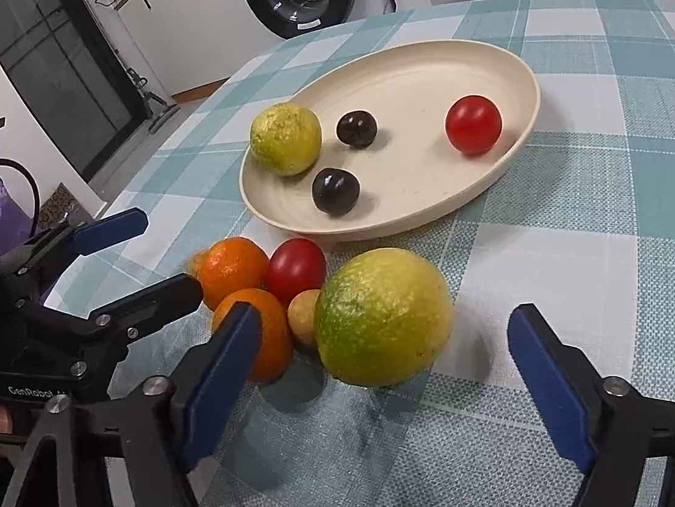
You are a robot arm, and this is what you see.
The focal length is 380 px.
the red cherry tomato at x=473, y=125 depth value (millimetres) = 188
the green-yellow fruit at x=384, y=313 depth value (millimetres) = 111
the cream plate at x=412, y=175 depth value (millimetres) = 212
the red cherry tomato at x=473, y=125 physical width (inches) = 1.2
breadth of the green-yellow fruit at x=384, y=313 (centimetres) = 4.6
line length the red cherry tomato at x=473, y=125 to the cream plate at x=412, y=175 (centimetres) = 4.6
